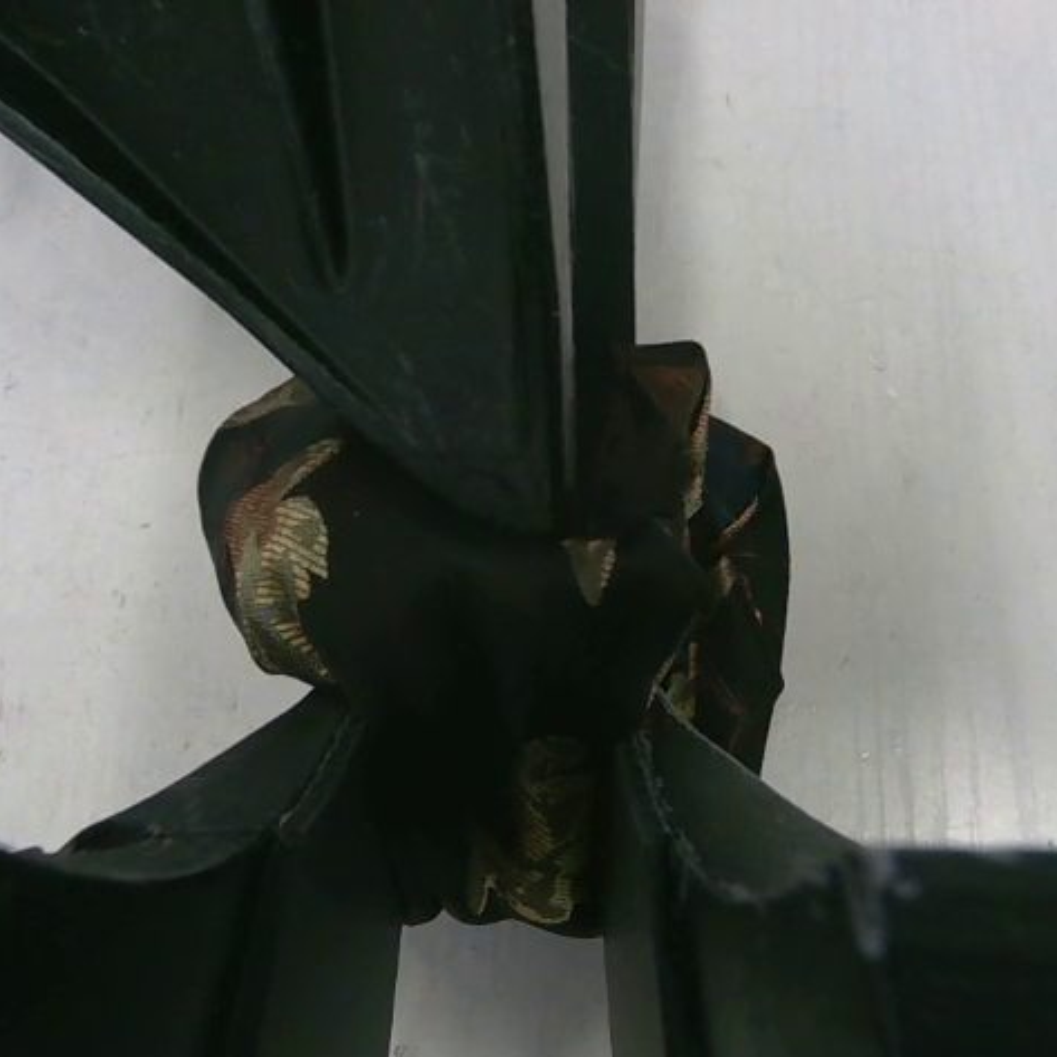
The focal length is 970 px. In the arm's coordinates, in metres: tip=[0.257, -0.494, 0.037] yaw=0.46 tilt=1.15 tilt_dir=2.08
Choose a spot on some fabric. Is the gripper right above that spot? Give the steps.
Fabric: at (497, 637)
Spot straight below the gripper: (509, 658)
Offset right in the image ≈ 0.005 m
Offset up in the image ≈ -0.004 m
Image right, in the arm's axes = (cos(yaw), sin(yaw)) = (cos(0.46), sin(0.46)) = (0.896, 0.444)
Image up, in the arm's axes = (-sin(yaw), cos(yaw)) = (-0.444, 0.896)
Move = offset right * image right + offset up * image up = 0.005 * (0.896, 0.444) + (-0.004) * (-0.444, 0.896) = (0.006, -0.001) m
Goal = tip + move = (0.257, -0.494) + (0.006, -0.001) = (0.263, -0.495) m
Distance to move = sqrt(0.006^2 + (-0.001)^2) = 0.006 m
Lined up (within 0.02 m)? 0.006 < 0.02, so yes
